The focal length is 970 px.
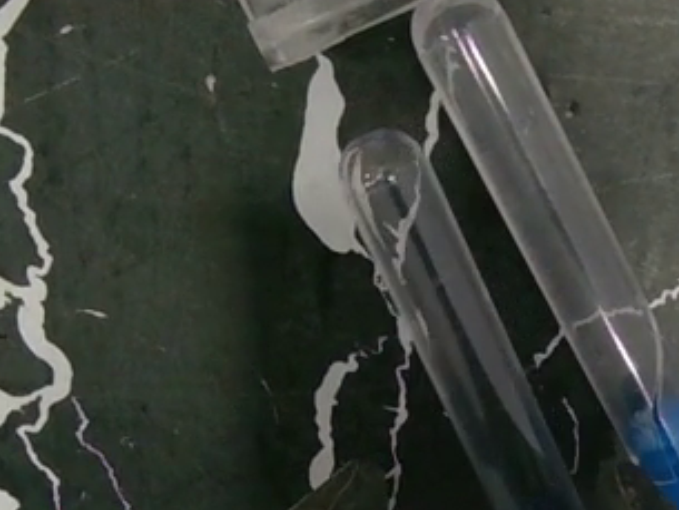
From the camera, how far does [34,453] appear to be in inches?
6.14

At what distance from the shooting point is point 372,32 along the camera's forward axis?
0.133 m

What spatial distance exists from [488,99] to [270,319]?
0.148 feet

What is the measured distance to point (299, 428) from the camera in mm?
151

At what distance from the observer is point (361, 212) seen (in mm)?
140

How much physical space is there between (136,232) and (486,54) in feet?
0.180

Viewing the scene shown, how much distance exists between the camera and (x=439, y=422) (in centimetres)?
14.8

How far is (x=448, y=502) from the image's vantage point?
15.2 cm

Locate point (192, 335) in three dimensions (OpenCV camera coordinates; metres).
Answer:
(-0.021, 0.012, 0.148)

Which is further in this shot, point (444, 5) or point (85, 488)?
point (85, 488)

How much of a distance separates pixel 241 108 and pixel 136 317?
0.034 meters

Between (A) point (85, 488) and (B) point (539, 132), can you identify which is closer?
(B) point (539, 132)

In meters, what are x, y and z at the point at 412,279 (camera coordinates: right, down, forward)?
(0.011, 0.004, 0.142)

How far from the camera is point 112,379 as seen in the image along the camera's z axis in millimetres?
151

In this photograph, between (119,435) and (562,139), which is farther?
(119,435)

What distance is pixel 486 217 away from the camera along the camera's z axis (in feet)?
0.455

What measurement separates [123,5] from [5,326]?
49 mm

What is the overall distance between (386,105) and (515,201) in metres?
0.022

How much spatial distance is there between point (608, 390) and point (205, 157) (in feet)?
0.218

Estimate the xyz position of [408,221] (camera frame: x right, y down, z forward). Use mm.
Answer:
(10, -5, 140)

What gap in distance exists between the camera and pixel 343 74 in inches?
5.32
